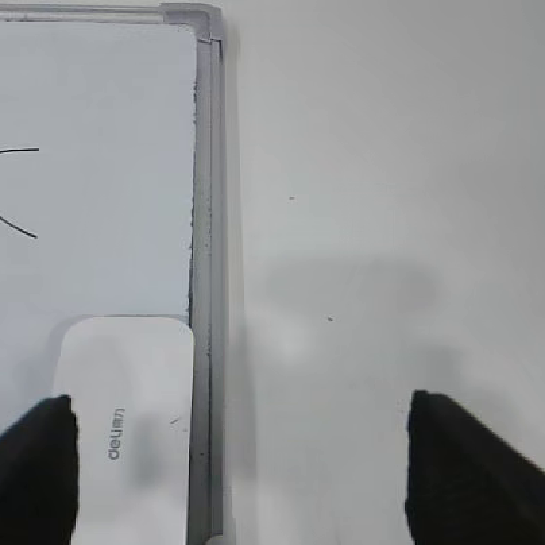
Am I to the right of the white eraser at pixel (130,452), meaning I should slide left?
yes
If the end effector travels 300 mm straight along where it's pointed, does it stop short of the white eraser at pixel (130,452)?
no
